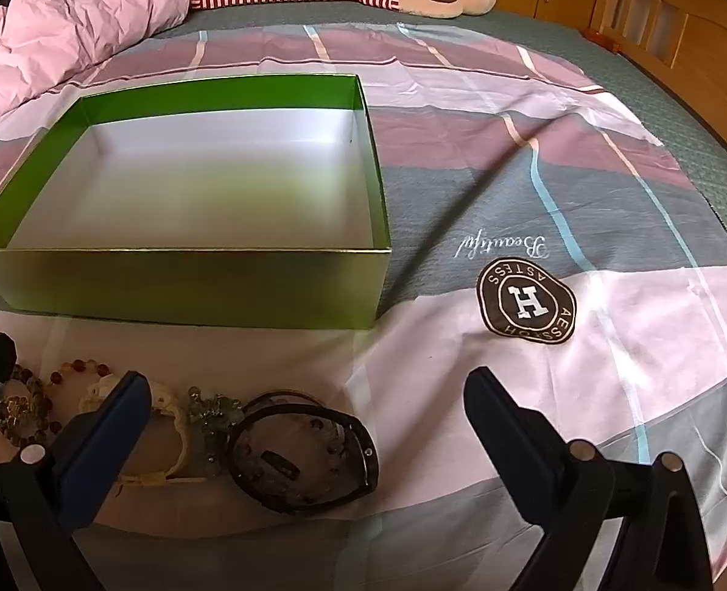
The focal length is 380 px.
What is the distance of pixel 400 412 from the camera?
20.5 centimetres

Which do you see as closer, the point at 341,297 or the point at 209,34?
the point at 341,297

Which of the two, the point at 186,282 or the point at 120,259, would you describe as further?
the point at 186,282

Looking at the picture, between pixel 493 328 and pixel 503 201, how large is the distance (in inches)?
4.98

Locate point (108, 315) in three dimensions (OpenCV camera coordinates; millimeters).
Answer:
(-165, 16, 204)

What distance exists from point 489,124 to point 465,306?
271 mm

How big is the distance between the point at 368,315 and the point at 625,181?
41.0 cm

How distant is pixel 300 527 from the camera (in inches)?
6.37

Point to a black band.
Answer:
(309,454)

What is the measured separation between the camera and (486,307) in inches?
9.93

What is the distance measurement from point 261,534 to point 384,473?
0.233ft

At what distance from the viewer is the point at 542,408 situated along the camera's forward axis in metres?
0.206

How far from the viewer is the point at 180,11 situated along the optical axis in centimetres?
57.3

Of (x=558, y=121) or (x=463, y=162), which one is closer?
(x=463, y=162)

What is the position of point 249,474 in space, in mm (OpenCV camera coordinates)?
(-56, 94, 173)

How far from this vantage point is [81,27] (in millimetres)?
394

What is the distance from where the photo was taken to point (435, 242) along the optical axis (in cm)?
28.0

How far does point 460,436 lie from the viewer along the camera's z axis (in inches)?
7.83
